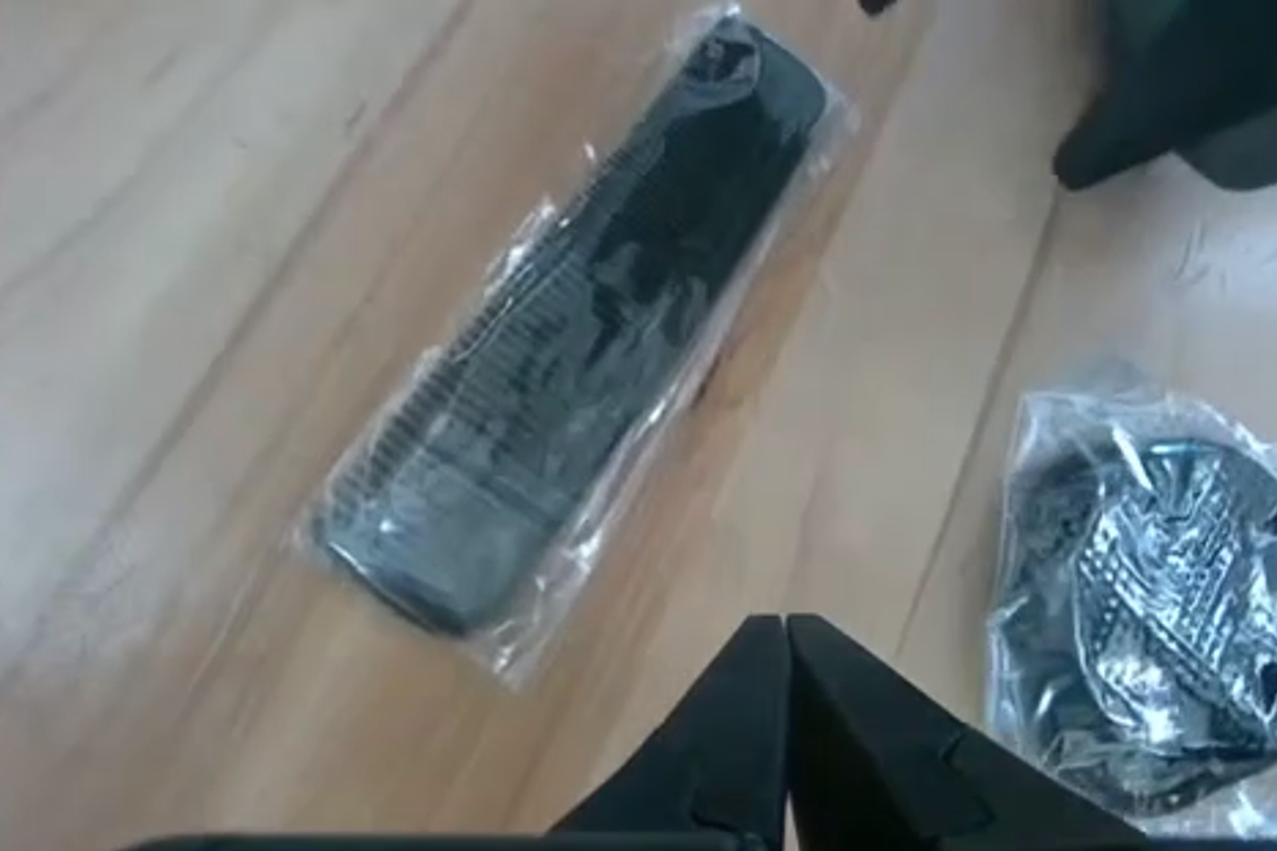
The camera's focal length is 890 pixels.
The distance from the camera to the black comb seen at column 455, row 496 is 14 cm.
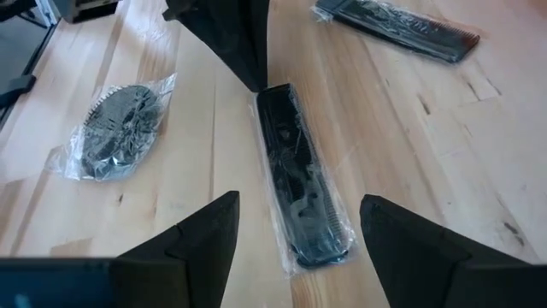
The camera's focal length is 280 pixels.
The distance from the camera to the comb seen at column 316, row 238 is 14 cm.
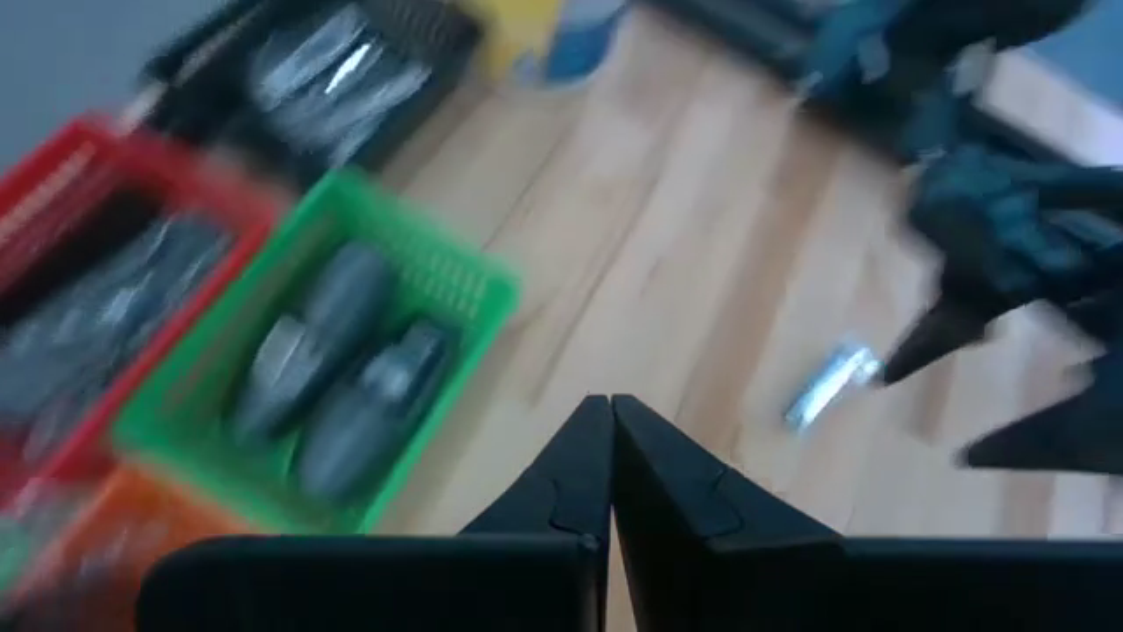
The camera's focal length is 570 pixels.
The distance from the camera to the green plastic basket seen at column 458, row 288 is 31 cm.
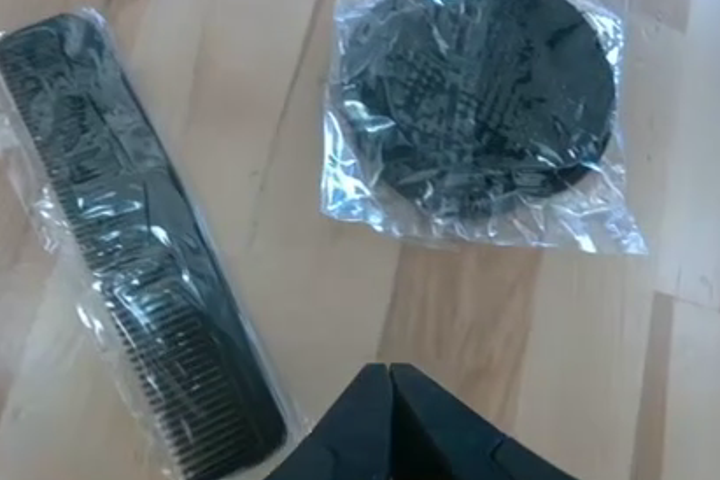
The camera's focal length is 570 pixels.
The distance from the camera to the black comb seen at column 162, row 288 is 15 cm.
